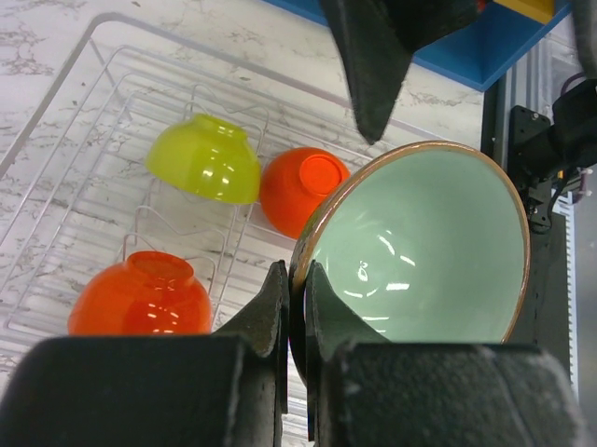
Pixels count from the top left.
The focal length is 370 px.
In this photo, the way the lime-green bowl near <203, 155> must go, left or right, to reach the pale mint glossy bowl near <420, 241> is right.
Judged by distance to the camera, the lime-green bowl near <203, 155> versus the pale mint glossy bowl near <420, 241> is farther.
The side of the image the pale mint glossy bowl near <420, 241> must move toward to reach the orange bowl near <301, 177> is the left.
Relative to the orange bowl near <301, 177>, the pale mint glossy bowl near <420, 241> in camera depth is closer.
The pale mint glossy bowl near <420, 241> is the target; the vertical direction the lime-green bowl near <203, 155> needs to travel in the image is down.
